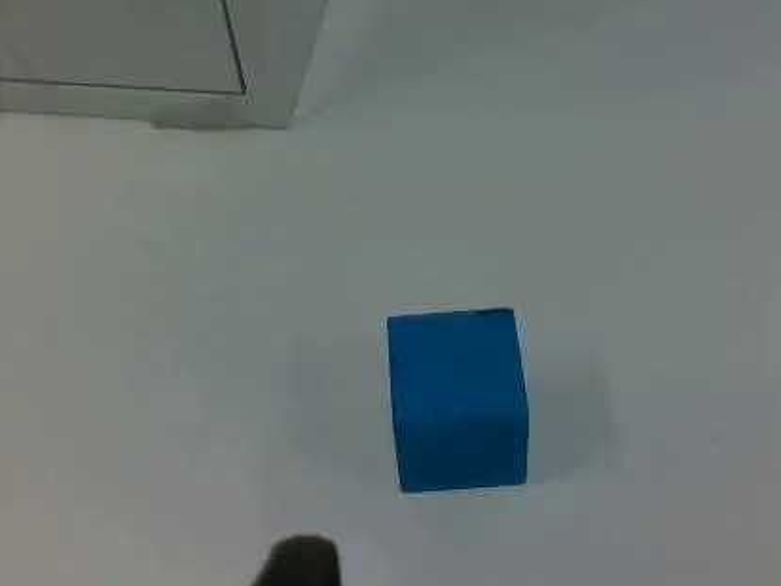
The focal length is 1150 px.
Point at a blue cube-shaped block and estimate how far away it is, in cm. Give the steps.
Pixel: (454, 361)
Edges: (452, 314), (466, 488)
Size in the image = √((466 − 452)² + (488 − 314)²) = 175 px
Physical size ≈ 6.7 cm
Distance = focal length × physical size ÷ size in the image = 1150 × 6.7 ÷ 175 = 44.0 cm
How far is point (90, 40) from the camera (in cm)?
55.8
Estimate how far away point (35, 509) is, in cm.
44.9
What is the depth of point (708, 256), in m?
0.509
